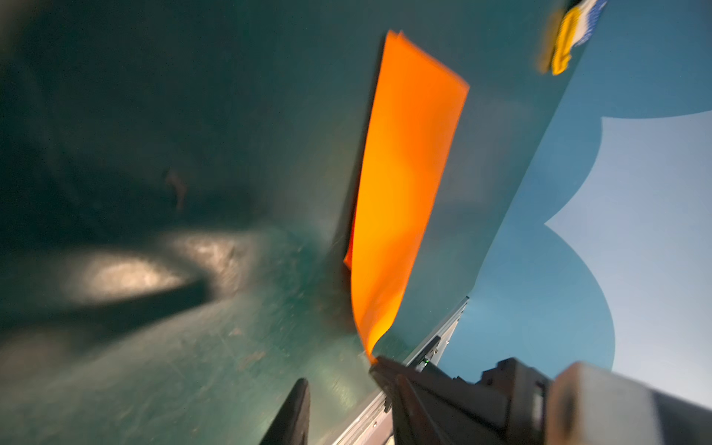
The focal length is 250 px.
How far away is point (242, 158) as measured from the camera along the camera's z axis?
0.270 ft

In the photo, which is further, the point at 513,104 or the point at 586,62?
the point at 586,62

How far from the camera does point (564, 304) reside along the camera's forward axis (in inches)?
22.13

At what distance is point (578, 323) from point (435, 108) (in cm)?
65.7

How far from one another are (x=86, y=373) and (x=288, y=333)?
0.082 m

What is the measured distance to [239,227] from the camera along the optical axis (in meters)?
0.092

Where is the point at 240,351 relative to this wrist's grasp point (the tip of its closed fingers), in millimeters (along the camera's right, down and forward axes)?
(-53, 0, 26)

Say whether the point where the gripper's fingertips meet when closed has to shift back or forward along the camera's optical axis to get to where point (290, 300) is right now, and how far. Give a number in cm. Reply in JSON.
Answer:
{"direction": "forward", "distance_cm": 3.8}

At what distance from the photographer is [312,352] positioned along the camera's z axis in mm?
173

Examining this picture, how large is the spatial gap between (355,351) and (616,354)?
650 mm

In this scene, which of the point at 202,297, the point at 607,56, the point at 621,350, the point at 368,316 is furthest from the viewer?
the point at 621,350

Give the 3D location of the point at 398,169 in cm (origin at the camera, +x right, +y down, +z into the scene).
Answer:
(2.7, -3.8, 15.0)

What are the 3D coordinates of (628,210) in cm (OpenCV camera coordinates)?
(52.9, -5.1, 47.6)

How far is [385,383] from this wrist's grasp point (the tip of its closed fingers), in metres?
0.082

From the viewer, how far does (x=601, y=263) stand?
515 mm

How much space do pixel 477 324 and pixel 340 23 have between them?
747mm

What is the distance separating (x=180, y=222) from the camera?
7.6 cm

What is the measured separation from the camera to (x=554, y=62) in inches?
12.44

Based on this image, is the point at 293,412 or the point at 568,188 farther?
the point at 568,188

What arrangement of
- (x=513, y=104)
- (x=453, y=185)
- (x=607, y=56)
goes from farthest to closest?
(x=607, y=56), (x=513, y=104), (x=453, y=185)

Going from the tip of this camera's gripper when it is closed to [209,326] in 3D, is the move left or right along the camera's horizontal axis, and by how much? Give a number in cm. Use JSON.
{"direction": "left", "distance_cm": 5.7}

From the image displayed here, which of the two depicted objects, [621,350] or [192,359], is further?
[621,350]

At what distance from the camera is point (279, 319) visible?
131mm

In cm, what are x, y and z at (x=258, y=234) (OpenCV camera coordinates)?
(-3.8, -0.1, 9.9)

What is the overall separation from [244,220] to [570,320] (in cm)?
73.6

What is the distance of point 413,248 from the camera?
0.710ft

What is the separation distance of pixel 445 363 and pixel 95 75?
0.877 metres
